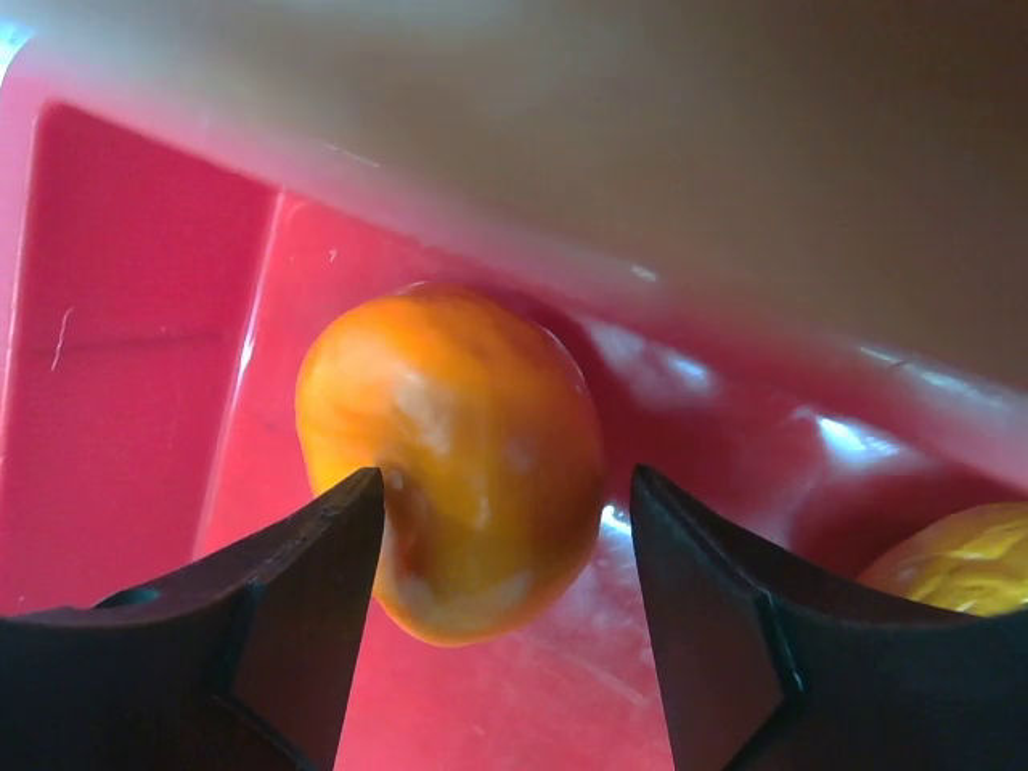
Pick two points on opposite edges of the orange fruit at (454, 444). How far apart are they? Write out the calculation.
Actual span ≈ 7.5 cm
Edge pixels: (371, 301), (548, 605)
Span in pixels = √((548 − 371)² + (605 − 301)²) = 352 px
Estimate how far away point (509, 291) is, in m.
0.182
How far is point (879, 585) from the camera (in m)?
0.125
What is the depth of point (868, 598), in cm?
7.0
